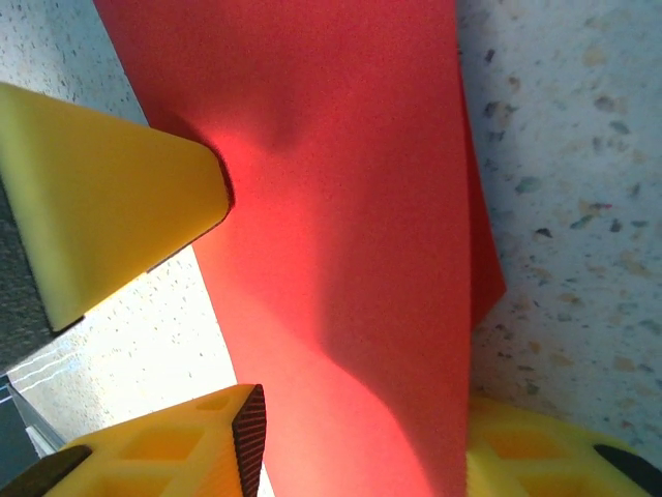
Prompt: Need depth of pixel column 381, row 225 from the camera.
Response: Pixel column 381, row 225 sits about 8 cm away.

Prompt: What's the distance to pixel column 82, row 392 from the camera position?
Response: The depth is 31 cm.

Prompt: How far into the scene is pixel column 434, row 271, counting from the camera?
Response: It's roughly 8 cm from the lens.

